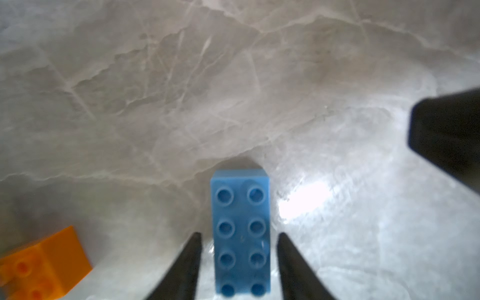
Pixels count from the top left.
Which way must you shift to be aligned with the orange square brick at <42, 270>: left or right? left
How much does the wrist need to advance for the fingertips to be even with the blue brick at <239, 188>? approx. 9 mm
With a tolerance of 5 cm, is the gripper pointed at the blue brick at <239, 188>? yes
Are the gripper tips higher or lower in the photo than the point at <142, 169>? lower
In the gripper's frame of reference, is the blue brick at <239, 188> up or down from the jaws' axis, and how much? 30 mm up
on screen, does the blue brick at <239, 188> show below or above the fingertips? above
